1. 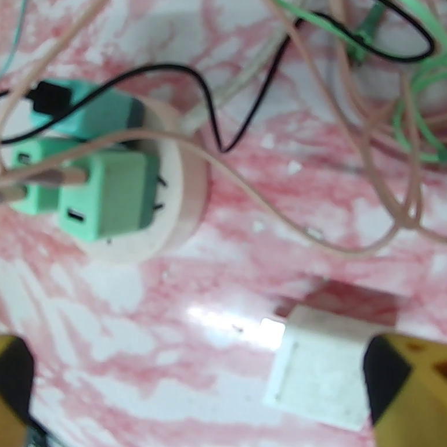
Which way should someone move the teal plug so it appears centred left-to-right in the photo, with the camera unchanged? Right.
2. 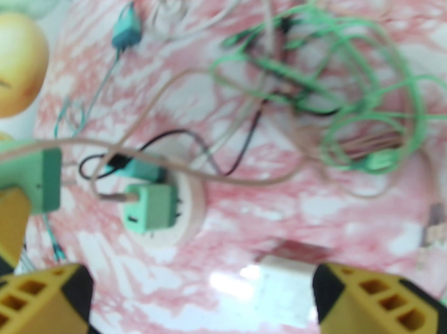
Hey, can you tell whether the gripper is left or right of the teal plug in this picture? Right.
